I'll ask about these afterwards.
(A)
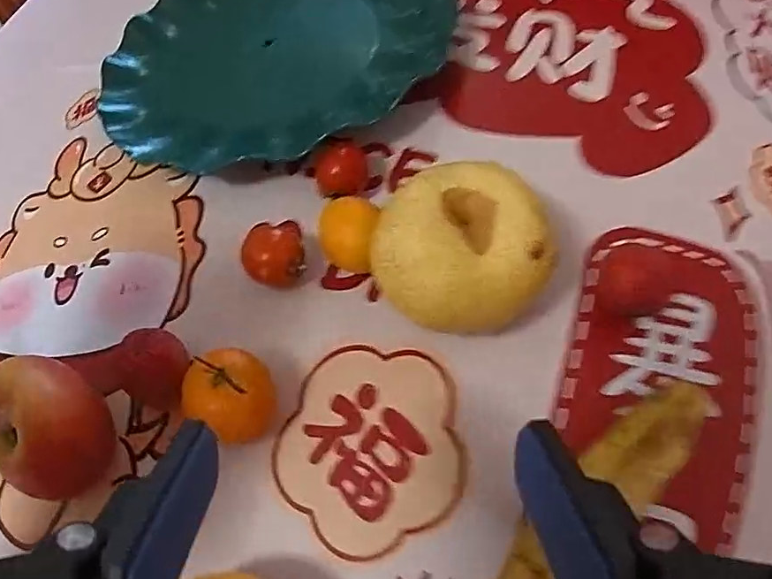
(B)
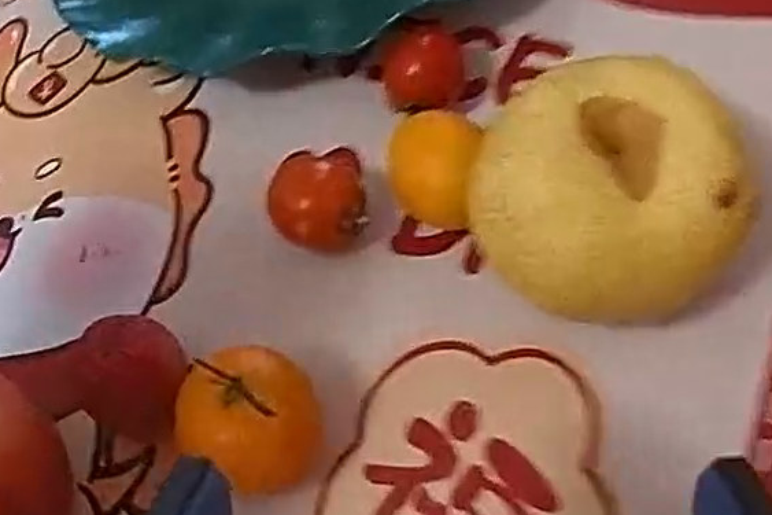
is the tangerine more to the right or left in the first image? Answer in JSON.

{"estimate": "left"}

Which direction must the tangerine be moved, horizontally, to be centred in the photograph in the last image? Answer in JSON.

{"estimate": "right"}

